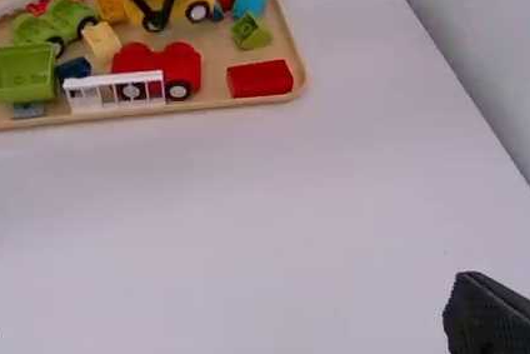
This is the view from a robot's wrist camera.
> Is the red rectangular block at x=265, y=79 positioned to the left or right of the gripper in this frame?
right
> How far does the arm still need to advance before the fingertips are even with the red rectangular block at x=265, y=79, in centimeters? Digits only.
41.2
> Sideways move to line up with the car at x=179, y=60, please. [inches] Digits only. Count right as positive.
-1.6
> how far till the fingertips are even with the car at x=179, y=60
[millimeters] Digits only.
424
